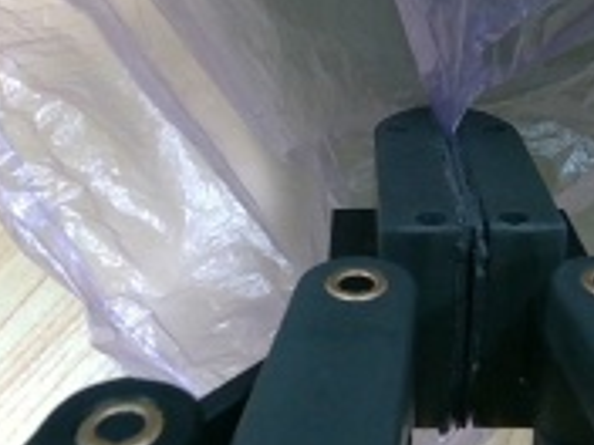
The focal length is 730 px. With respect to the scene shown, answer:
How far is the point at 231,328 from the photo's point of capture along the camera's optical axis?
0.19 meters

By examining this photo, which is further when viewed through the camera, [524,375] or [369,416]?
[524,375]

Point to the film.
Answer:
[221, 8]

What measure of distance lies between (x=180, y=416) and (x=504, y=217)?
4.3 centimetres

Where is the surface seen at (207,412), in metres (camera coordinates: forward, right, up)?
(0.068, -0.008, -0.017)

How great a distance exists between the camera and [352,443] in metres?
0.06

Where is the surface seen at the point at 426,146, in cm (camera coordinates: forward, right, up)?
(10.2, 1.9, 1.1)

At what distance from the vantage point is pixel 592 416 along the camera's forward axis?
0.07 meters

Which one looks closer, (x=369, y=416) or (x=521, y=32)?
(x=369, y=416)

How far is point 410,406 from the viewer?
64mm

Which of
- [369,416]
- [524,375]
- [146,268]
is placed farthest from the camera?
[146,268]

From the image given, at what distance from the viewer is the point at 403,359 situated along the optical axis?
0.213ft

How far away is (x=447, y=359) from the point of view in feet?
0.28

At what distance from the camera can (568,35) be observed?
0.11 meters

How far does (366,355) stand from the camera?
0.216 feet

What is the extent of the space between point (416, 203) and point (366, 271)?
0.01 m

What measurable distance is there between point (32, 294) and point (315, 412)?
187mm
